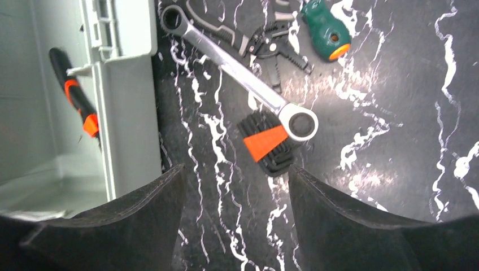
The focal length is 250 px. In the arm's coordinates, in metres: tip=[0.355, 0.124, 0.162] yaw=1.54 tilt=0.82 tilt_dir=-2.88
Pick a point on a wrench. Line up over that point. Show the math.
Wrench: pixel (298, 118)
Going straight down, the gripper lands at: (271, 143)
Offset right in the image ~ 0.029 m
Offset up in the image ~ 0.028 m
Image right, in the arm's axes = (cos(yaw), sin(yaw)) = (cos(1.54), sin(1.54)) = (0.031, 1.000)
Image up, in the arm's axes = (-sin(yaw), cos(yaw)) = (-1.000, 0.031)
Move = offset right * image right + offset up * image up = 0.029 * (0.031, 1.000) + 0.028 * (-1.000, 0.031) = (-0.027, 0.030) m
Goal = tip + move = (0.355, 0.124) + (-0.027, 0.030) = (0.328, 0.154) m
Distance to move = sqrt((-0.027)**2 + 0.030**2) = 0.040 m
Lined up to begin with (within 0.02 m)? 0.040 >= 0.02, so no
